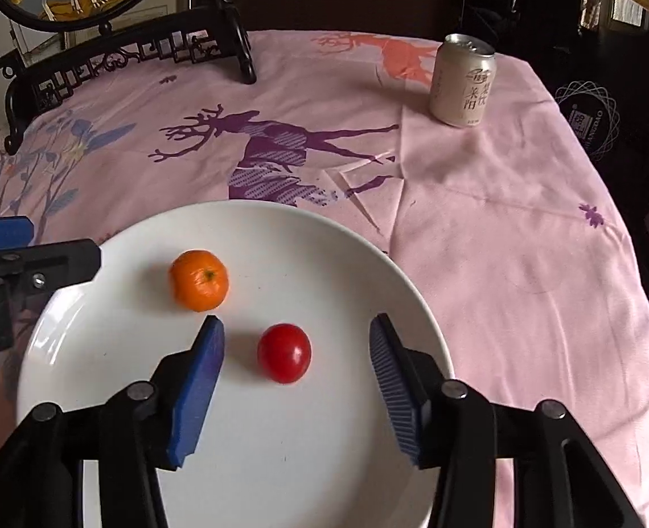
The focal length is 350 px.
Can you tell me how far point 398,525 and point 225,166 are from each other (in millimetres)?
291

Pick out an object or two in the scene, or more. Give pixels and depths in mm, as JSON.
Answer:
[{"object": "drink can", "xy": [464, 82], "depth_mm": 293}, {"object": "orange", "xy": [198, 279], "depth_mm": 202}, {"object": "plate", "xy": [304, 489], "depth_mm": 160}]

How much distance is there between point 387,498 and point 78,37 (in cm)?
162.0

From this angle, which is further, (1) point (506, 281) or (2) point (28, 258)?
(1) point (506, 281)

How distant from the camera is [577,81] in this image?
0.757 m

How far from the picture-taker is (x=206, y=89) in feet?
1.239

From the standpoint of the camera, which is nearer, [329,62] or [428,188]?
[428,188]

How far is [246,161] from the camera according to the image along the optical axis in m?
0.294

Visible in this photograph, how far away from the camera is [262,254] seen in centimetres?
22.7

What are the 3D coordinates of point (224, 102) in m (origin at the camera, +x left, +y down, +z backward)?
(0.113, -0.184, -0.359)

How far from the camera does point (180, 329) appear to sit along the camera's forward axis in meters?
0.208

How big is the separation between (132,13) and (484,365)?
139.2cm

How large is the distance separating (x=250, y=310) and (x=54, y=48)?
1572 mm

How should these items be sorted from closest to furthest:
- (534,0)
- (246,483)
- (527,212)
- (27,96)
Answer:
(246,483)
(527,212)
(27,96)
(534,0)

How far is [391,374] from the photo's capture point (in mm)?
98

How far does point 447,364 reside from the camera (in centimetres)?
16.9

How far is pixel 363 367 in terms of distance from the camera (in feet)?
0.643

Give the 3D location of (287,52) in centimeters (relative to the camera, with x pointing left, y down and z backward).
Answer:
(5.0, -30.7, -44.1)
